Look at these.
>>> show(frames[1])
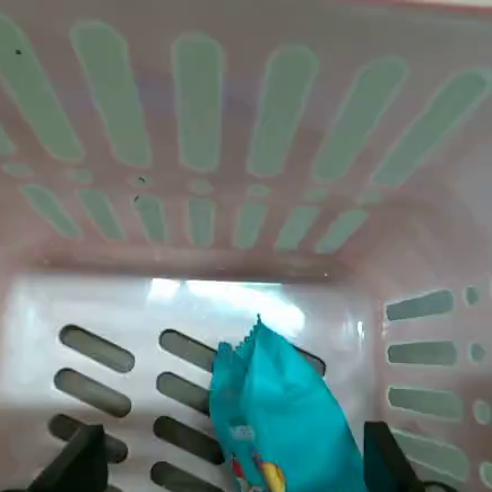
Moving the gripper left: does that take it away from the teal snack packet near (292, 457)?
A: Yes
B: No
A
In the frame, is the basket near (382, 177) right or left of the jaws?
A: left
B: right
B
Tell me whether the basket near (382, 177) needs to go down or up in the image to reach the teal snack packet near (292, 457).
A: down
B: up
A
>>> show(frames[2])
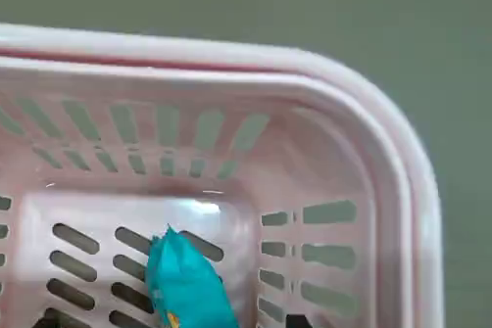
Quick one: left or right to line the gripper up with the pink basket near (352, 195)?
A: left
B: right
B
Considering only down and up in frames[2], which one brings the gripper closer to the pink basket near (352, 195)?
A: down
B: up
B
